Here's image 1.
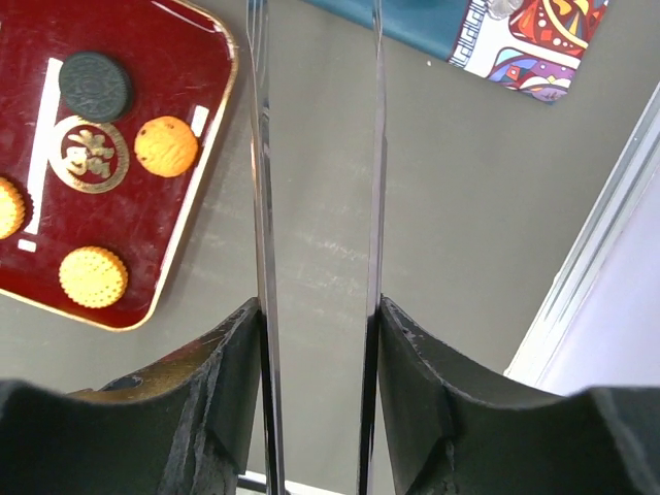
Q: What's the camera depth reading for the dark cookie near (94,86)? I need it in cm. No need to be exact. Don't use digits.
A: twenty-seven centimetres
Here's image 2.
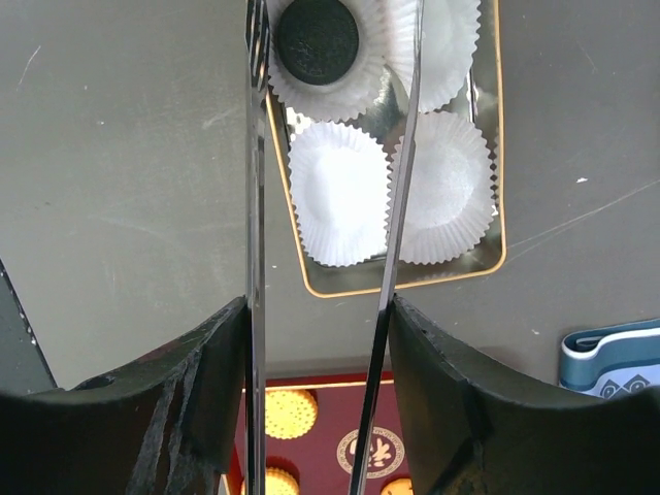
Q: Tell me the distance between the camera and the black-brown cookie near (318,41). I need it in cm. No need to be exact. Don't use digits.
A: twenty-two centimetres
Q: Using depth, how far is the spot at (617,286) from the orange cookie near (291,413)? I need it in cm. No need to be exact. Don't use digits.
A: twenty-five centimetres
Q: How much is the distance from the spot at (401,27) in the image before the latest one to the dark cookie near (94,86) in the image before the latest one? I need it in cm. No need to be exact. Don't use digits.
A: twenty-one centimetres
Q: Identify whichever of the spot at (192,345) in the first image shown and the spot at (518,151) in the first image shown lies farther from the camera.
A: the spot at (518,151) in the first image shown
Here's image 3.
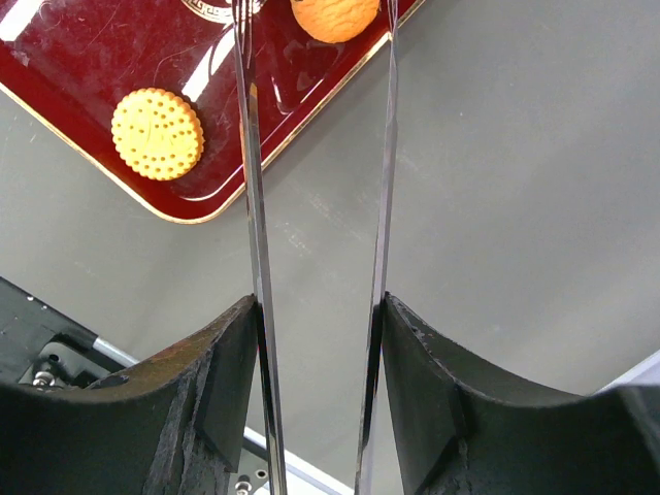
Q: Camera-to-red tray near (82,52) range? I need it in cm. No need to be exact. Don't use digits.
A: twenty-one centimetres
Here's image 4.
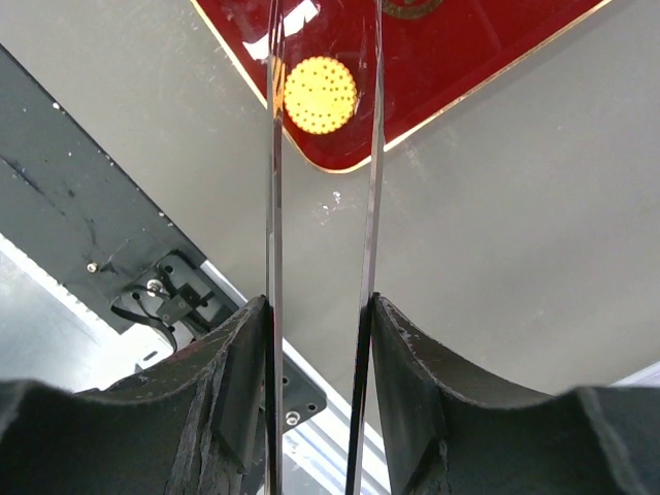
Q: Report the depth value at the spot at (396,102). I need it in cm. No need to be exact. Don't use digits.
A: twenty-seven centimetres
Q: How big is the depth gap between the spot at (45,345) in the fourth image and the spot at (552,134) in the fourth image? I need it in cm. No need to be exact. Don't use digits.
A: eight centimetres
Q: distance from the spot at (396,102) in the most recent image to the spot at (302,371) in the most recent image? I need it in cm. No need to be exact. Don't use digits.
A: twenty-four centimetres
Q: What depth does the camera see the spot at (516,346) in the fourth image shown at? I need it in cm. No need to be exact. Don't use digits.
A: thirty-six centimetres
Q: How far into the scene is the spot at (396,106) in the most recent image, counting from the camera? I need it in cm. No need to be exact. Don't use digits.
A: twenty-eight centimetres
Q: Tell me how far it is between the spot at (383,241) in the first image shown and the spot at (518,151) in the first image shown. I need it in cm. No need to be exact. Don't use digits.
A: twelve centimetres
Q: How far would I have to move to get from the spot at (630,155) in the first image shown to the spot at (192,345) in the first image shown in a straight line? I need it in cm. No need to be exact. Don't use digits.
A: thirty-six centimetres
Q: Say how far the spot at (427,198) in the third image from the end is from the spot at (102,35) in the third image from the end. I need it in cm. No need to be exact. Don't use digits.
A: twenty-two centimetres
